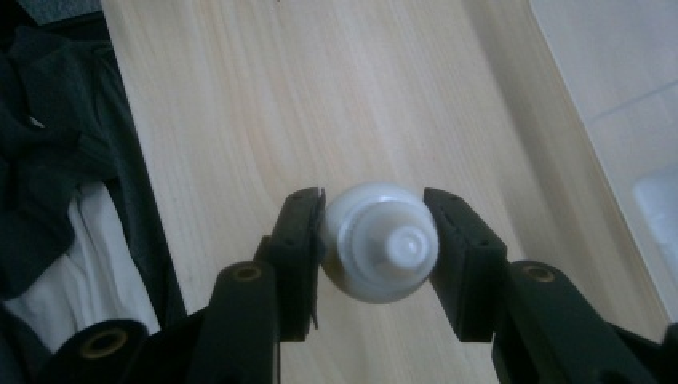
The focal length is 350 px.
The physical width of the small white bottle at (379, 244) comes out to 28 mm.
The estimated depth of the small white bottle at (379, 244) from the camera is 78 mm.
